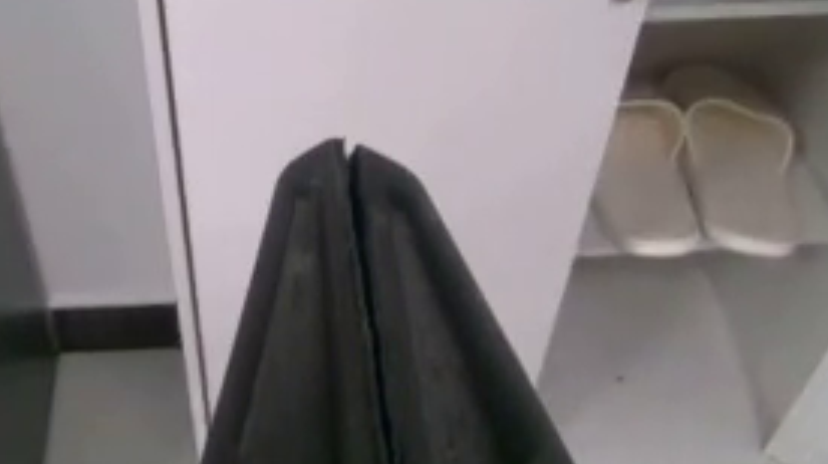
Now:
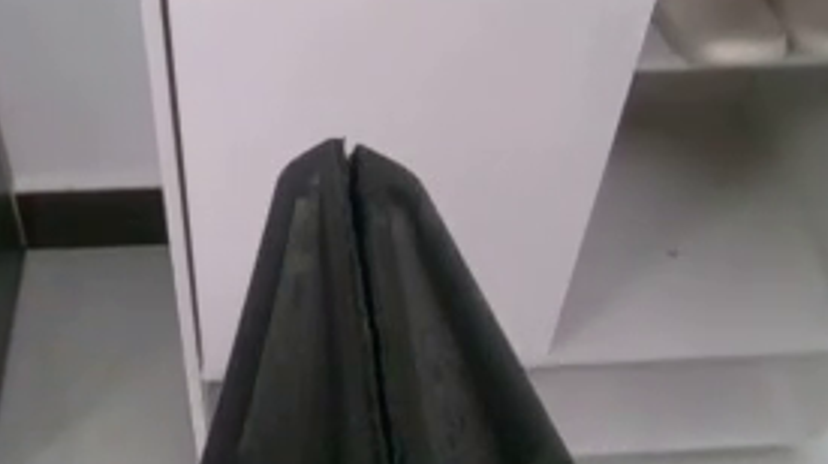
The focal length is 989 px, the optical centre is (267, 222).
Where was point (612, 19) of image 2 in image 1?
[547, 247]
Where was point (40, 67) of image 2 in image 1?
[73, 208]
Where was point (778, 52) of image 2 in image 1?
[694, 243]
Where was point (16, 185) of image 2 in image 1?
[51, 301]
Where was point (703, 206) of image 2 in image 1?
[649, 332]
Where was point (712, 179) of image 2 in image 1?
[658, 306]
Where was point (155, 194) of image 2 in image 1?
[171, 304]
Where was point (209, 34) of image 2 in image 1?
[223, 264]
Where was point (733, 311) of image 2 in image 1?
[670, 433]
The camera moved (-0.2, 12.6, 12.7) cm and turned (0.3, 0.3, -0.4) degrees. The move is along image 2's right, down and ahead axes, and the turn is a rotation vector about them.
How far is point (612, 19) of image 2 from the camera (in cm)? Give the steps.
Same point in image 1: (547, 247)
Lens distortion: small
Without the rotation = (547, 247) rotated by (-0.3, -0.3, 0.4) degrees = (541, 254)
Shift in y = 254 - 19 = 235 px
Pixels from centre = 254 - 222 = 32 px
Depth = (focal length × move down - pixels from centre × move ahead) / shift = (989 × 12.6 - 32 × 12.7) / 235 = (12461.4 - 406.4) / 235 = 12055 / 235 = 51.3 cm
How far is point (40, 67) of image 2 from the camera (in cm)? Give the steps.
Same point in image 1: (73, 208)
Lens distortion: small
Without the rotation = (73, 208) rotated by (-0.3, -0.3, 0.4) degrees = (68, 212)
Shift in y = 212 - 67 = 145 px
Pixels from centre = 212 - 222 = -10 px
Depth = (focal length × move down - pixels from centre × move ahead) / shift = (989 × 12.6 - (-10) × 12.7) / 145 = (12461.4 - (-127)) / 145 = 12588.4 / 145 = 86.8 cm
